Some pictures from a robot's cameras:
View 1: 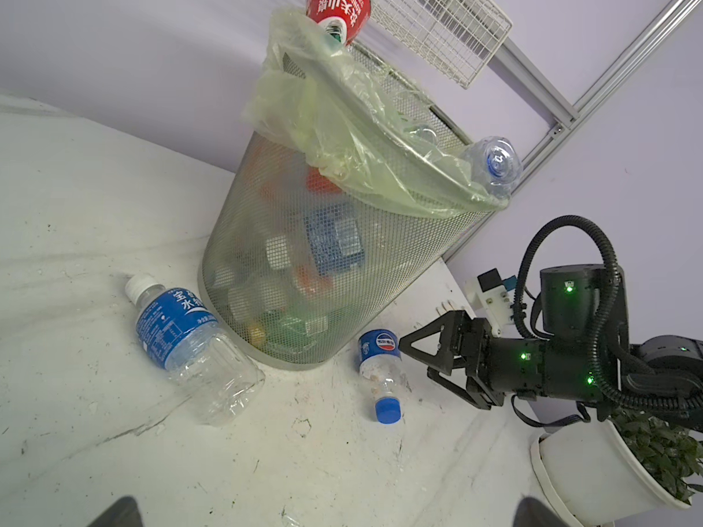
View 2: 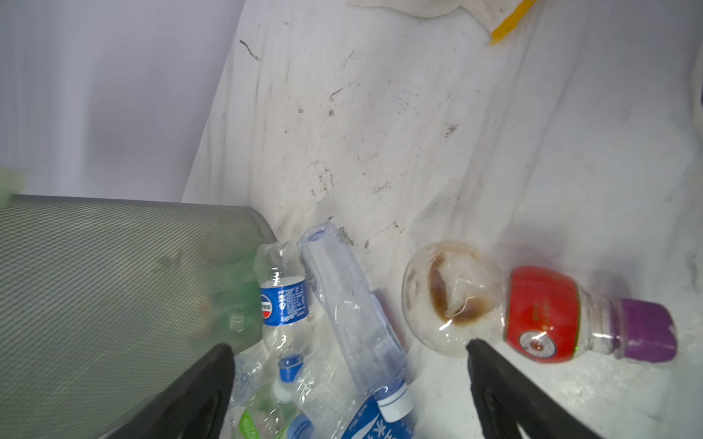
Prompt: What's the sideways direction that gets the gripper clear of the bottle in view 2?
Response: Left.

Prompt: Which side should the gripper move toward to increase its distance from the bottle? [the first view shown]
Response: Right.

